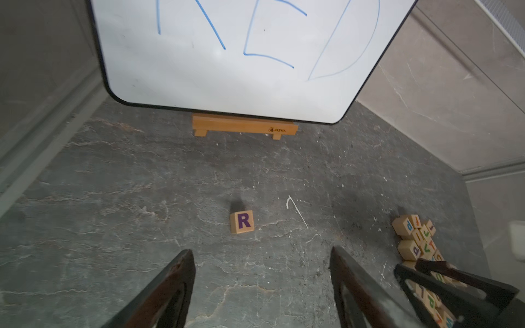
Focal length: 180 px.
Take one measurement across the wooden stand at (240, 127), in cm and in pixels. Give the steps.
Actual size: about 18.7 cm
Edge pixels: (192, 124), (296, 131)
Size in pixels = sqrt((296 - 192)^2 + (131 - 124)^2) = 104 px
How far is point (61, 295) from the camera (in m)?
0.202
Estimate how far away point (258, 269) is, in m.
0.295
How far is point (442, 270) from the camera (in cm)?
22.8
